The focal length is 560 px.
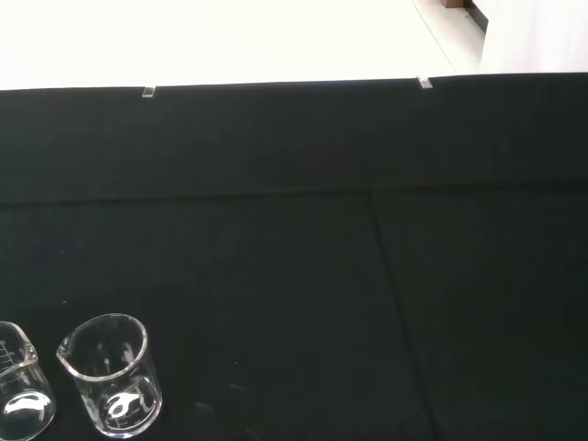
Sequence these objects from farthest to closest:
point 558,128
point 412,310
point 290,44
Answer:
point 290,44 > point 558,128 > point 412,310

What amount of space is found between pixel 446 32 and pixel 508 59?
0.879 meters

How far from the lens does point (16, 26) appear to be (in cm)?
216.5

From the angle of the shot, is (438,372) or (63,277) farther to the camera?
(63,277)

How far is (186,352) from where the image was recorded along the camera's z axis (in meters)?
0.577

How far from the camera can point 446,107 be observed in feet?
3.124

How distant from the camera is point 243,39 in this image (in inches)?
83.92

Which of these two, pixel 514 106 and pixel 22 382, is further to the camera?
pixel 514 106

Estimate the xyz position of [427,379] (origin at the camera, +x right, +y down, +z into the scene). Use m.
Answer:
(0.129, 0.156, 0.553)

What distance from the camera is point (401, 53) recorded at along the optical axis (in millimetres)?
2098

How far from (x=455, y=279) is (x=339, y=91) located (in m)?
0.468

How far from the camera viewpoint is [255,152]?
0.853 meters

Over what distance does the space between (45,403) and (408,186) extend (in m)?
0.518

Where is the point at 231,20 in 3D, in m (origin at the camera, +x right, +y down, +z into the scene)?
(-0.259, -0.808, 2.267)

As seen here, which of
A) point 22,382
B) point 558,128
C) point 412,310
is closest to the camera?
point 22,382

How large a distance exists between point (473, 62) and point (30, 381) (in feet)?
6.458

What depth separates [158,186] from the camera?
78.8cm

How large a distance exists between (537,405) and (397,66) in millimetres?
1663

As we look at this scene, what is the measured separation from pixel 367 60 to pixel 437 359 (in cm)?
165.1

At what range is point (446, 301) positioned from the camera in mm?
629

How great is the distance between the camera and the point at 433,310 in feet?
2.029

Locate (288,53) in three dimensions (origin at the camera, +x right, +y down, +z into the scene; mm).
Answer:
(-31, -618, 2069)

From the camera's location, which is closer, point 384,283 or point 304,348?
point 304,348
